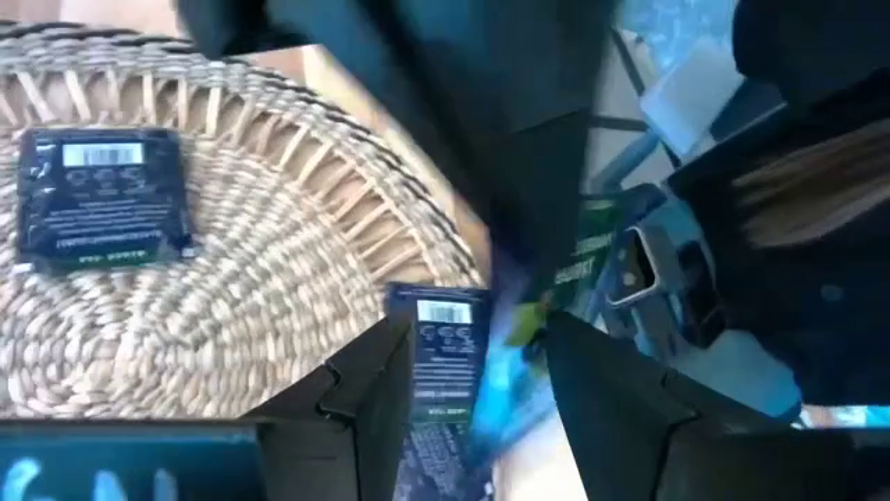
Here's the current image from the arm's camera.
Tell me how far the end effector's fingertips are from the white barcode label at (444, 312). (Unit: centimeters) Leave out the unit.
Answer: 15.0
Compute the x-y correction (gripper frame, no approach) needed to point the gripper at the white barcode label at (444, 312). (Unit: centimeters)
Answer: 1.3 left, 6.4 down
